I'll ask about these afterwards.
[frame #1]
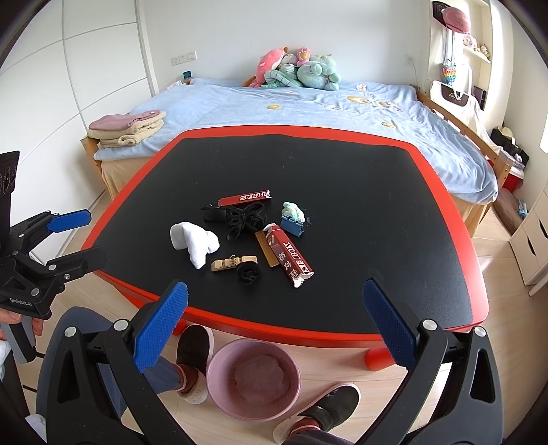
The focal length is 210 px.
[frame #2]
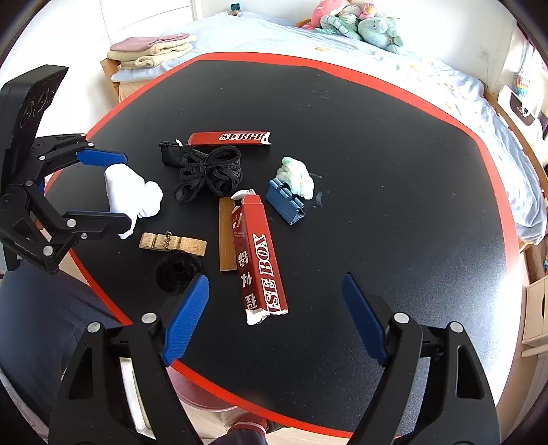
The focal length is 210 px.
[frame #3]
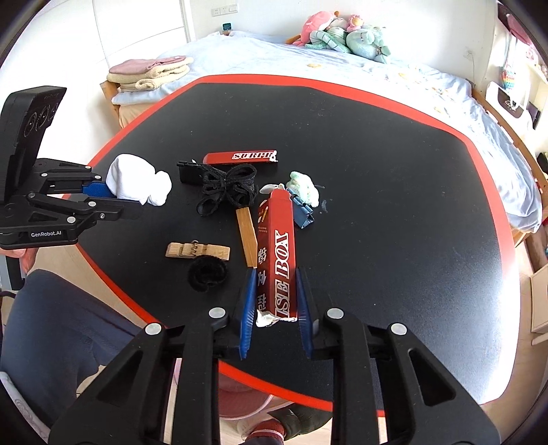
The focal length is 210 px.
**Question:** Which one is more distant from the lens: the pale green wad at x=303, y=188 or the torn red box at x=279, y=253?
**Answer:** The pale green wad.

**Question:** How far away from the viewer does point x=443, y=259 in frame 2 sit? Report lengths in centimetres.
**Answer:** Roughly 13.7 cm.

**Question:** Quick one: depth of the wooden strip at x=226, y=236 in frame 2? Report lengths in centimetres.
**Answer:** Roughly 14.8 cm.

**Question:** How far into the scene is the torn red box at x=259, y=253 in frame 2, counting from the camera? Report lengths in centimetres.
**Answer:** Roughly 12.9 cm.

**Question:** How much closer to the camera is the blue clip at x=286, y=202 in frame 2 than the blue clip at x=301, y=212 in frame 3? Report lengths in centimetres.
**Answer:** 2.4 cm.

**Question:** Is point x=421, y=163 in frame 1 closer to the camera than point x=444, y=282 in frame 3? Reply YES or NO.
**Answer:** NO.

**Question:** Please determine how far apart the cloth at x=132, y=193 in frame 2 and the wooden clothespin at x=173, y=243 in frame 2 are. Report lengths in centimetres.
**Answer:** Roughly 5.1 cm.

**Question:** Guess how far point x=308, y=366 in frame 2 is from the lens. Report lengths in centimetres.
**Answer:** Roughly 10.7 cm.

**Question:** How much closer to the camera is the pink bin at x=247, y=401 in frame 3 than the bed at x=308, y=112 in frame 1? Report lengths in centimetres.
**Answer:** 45.5 cm.

